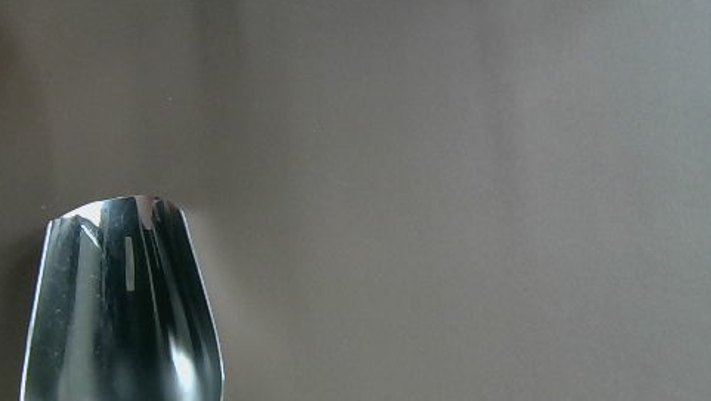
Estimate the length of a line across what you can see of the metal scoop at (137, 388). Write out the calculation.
Real size ≈ 9.6 cm
Edge pixels: (24, 373), (220, 400)
Size in the image = √((220 − 24)² + (400 − 373)²) = 198 px
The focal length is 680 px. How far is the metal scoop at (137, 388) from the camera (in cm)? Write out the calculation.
Depth = focal length × real size / size in the image = 680 × 9.6 / 198 = 33.0 cm
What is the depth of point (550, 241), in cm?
36.8
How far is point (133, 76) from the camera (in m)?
0.370
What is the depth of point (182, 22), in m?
0.372
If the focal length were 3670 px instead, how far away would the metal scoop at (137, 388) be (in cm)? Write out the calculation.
Depth = focal length × real size / size in the image = 3670 × 9.6 / 198 = 177.9 cm
